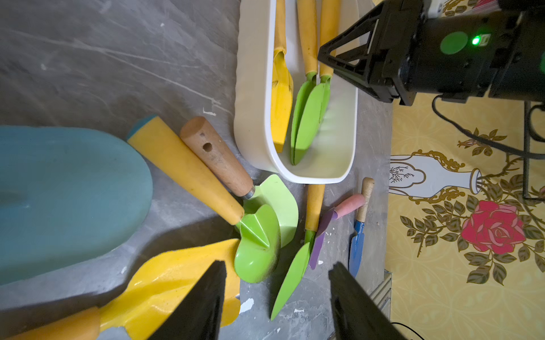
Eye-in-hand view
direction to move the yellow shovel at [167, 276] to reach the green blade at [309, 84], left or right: right
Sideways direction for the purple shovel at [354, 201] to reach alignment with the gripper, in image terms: left.
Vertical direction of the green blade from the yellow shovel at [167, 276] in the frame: up
